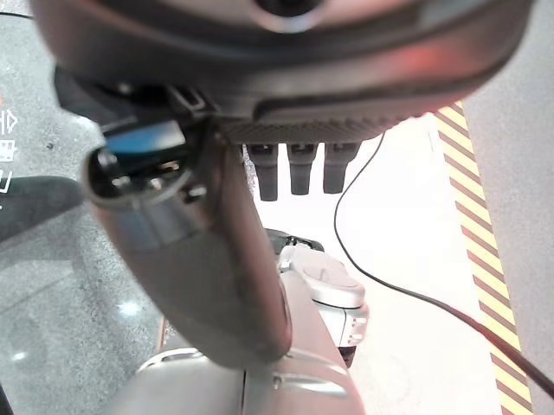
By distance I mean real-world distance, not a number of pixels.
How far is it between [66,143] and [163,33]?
870 mm

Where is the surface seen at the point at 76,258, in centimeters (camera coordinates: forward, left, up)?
(65.8, 51.3, -11.2)

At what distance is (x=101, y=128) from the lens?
0.167ft

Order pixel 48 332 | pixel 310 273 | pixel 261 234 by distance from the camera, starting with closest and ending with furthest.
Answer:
pixel 261 234 → pixel 310 273 → pixel 48 332

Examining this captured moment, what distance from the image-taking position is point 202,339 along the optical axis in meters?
0.080

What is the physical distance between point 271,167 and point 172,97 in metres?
0.085

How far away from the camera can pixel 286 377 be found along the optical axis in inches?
4.98

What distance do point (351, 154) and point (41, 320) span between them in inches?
34.13

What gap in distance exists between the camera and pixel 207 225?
0.058 meters

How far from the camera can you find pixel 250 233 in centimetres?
7.0

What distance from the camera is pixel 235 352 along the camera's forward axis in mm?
90

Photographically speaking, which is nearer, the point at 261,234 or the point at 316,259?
the point at 261,234

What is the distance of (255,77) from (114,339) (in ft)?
2.611

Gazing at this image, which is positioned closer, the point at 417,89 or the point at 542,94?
the point at 417,89

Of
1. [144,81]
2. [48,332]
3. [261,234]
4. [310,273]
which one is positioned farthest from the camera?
[48,332]

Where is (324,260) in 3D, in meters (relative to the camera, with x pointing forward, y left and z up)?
(0.356, -0.064, -0.063)

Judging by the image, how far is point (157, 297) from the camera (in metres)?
0.067

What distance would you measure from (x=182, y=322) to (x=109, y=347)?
75.3cm

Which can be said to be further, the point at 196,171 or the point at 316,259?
the point at 316,259

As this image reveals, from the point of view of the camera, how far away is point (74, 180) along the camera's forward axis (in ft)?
2.234

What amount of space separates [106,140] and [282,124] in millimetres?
36

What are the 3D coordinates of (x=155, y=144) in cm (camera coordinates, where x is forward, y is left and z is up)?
(5.3, 2.5, 1.4)

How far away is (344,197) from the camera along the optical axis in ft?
2.350
